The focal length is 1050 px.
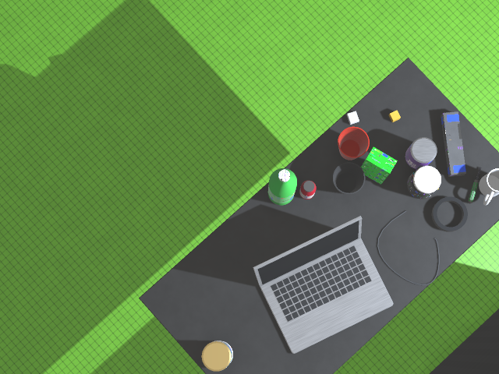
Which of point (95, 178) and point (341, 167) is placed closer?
point (341, 167)

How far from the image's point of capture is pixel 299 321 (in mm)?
2940

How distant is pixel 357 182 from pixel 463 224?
32.1 cm

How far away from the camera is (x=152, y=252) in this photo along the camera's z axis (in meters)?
3.86

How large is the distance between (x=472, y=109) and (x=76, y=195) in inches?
59.53

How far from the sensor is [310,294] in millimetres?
2950

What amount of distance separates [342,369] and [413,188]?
1.09 metres

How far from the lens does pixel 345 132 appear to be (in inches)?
115.56

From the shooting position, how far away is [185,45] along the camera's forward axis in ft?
13.05

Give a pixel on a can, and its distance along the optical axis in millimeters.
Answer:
(217, 356), 2612 millimeters

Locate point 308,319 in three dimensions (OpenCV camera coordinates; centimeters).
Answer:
(16.5, 37.3, 294.0)

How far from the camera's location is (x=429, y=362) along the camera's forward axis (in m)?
3.80

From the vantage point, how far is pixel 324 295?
2949 mm

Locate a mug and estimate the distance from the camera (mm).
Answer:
(490, 185), 3004 mm

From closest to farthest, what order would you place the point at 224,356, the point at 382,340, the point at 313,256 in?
1. the point at 224,356
2. the point at 313,256
3. the point at 382,340

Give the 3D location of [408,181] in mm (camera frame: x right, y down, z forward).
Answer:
(452, -14, 2987)

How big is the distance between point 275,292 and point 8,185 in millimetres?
1386

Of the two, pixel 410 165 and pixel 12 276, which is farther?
pixel 12 276

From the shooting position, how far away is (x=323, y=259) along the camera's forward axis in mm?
2966
